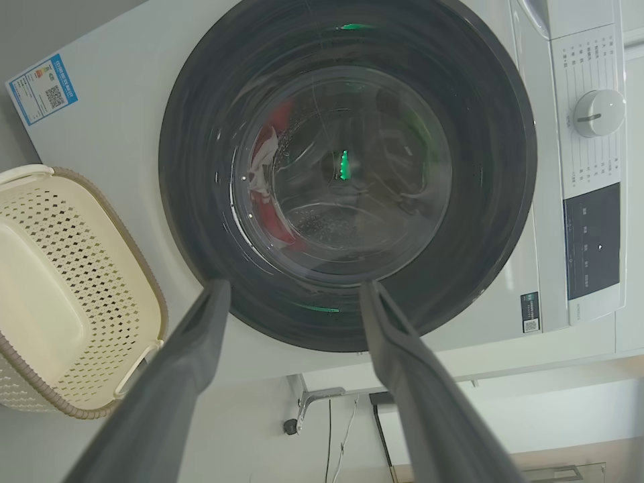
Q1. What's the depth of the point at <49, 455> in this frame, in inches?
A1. 15.2 inches.

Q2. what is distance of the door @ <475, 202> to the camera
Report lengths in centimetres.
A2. 37.7 centimetres.

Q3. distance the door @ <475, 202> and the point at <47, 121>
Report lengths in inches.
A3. 20.8 inches.

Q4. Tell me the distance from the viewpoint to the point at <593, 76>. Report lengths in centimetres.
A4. 33.4 centimetres.

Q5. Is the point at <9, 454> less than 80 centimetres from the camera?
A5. Yes.

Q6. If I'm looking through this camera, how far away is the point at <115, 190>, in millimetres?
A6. 406 millimetres.

